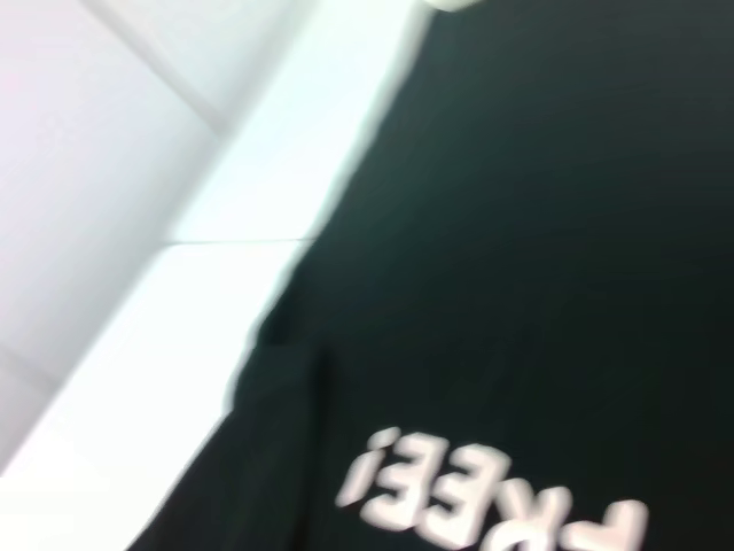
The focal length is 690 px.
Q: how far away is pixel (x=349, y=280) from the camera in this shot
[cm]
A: 53.4 cm
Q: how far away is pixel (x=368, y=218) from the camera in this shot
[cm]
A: 56.9 cm
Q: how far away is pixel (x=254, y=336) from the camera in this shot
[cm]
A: 55.5 cm
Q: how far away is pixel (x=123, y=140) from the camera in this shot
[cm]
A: 84.3 cm
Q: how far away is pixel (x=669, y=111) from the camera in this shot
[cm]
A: 43.3 cm
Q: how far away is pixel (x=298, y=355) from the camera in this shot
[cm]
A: 50.7 cm
